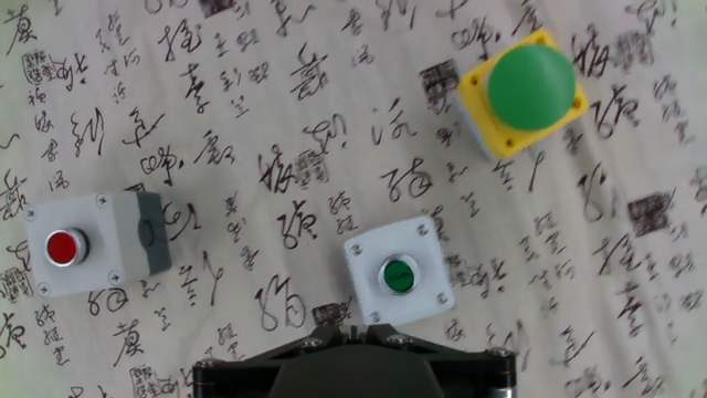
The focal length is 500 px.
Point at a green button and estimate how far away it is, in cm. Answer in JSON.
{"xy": [399, 274], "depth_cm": 36.5}
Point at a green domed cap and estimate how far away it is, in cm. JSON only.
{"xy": [525, 90], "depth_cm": 34.9}
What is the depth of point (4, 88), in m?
0.471
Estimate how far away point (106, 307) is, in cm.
47.0
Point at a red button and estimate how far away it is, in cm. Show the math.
Location: (95, 249)
Edge pixels: (91, 195), (105, 287)
Apparent size = √((105 − 91)² + (287 − 195)²) = 93 px
Real size ≈ 7.1 cm
Depth = focal length × real size ÷ apparent size = 500 × 7.1 ÷ 93 = 38.2 cm
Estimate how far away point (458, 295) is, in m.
0.442
